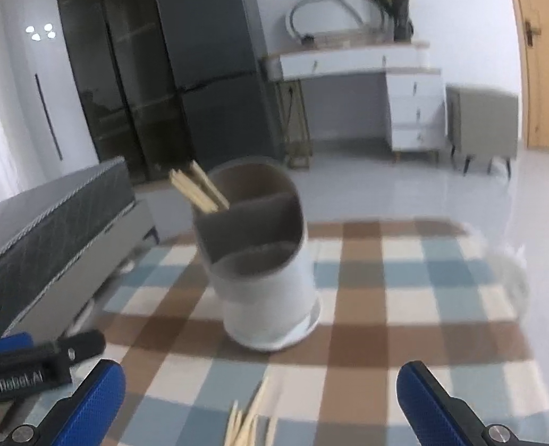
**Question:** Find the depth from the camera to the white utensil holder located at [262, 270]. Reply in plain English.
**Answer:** 304 mm or so.

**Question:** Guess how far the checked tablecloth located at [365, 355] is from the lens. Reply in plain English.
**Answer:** Maybe 307 mm.

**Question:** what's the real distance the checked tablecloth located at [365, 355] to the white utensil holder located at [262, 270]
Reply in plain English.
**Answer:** Around 139 mm.

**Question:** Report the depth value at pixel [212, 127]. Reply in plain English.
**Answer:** 1855 mm.

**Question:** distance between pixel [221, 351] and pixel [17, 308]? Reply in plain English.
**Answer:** Approximately 685 mm.

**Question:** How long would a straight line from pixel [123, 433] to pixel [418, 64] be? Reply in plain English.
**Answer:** Roughly 1979 mm in a straight line.

